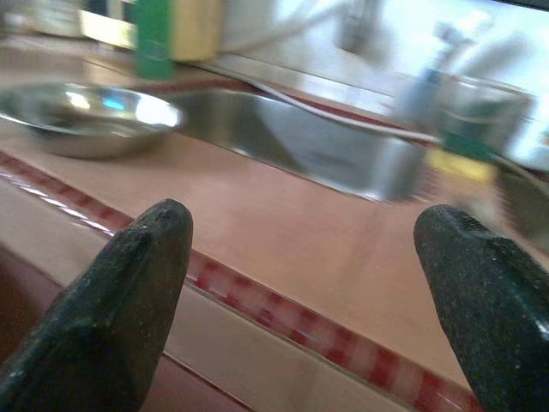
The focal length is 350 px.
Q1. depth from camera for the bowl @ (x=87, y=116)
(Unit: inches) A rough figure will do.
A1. 14 inches

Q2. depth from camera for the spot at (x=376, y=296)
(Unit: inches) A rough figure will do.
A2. 7 inches

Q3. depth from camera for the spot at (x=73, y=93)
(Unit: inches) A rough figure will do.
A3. 13 inches

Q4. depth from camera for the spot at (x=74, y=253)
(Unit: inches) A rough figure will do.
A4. 9 inches

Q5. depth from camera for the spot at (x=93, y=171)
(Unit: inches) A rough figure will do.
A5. 10 inches

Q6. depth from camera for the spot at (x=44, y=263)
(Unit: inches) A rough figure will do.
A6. 10 inches

